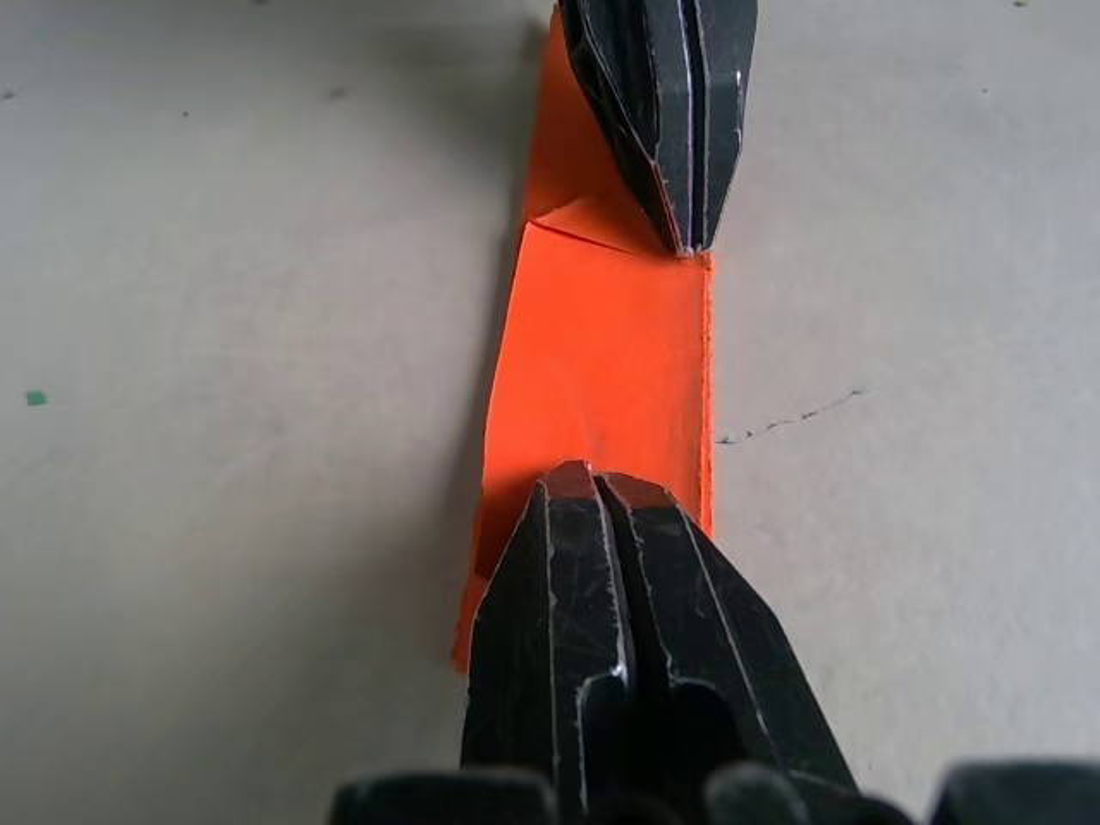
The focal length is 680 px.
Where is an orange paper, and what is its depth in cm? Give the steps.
Position in the image: (602, 382)
Edges: (504, 339), (710, 369)
Apparent span = √((710 − 504)² + (369 − 339)²) = 208 px
Actual span ≈ 3.7 cm
Distance from the camera = focal length × actual span ÷ apparent span = 680 × 3.7 ÷ 208 = 12.1 cm
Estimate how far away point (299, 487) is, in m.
0.105
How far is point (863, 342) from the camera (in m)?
0.127
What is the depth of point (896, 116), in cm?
15.3
